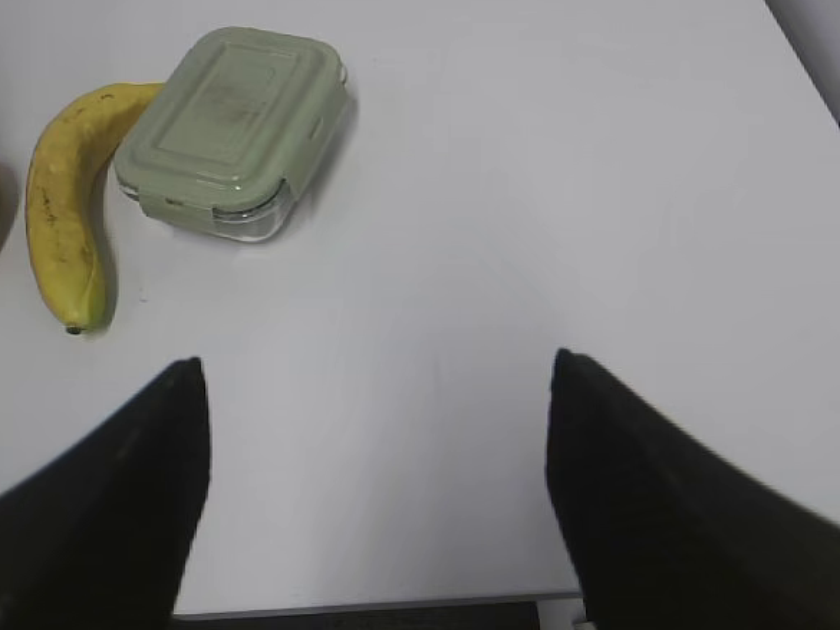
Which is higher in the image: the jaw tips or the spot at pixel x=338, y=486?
the jaw tips
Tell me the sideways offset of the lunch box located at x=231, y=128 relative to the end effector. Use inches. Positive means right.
-3.0
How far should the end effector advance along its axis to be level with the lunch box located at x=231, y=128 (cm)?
29.4
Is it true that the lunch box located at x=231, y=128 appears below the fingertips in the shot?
no
